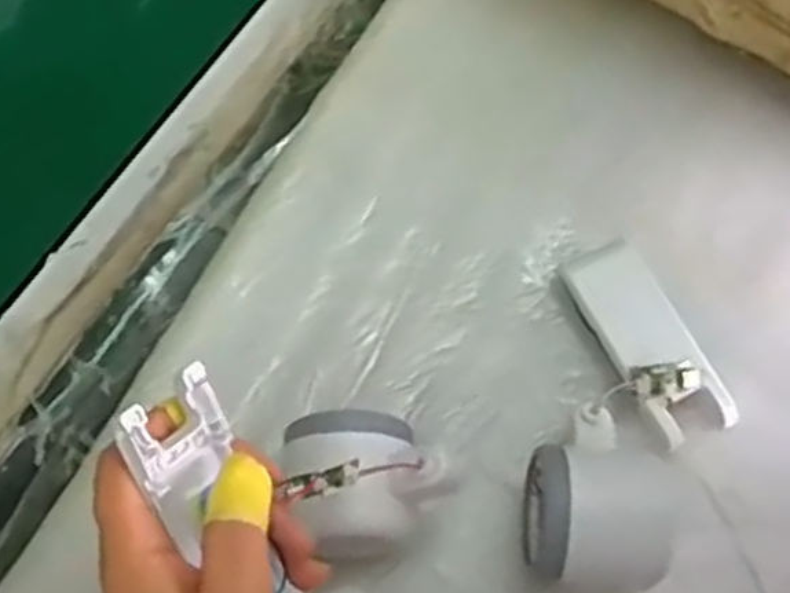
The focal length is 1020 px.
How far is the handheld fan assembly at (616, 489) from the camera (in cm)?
47.0
